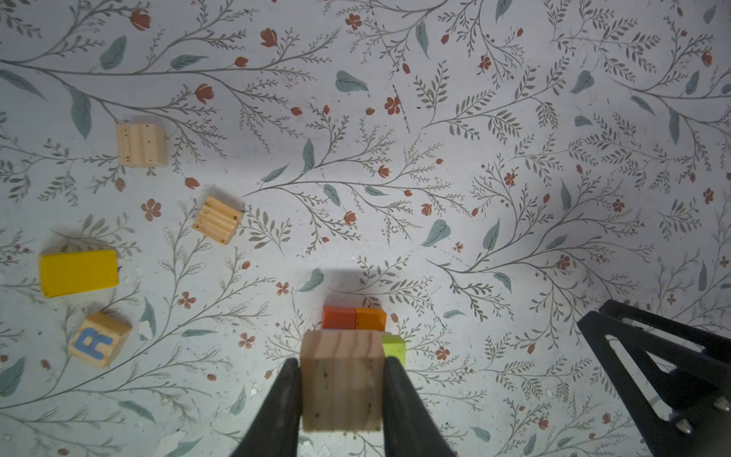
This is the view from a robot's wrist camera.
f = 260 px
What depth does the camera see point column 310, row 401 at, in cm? approx. 8.7cm
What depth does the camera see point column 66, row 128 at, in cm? approx. 21.3cm
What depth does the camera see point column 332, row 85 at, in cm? approx. 24.2cm
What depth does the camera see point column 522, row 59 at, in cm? approx. 26.8cm
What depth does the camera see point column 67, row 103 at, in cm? approx. 21.3cm
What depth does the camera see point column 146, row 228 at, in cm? approx. 22.3cm
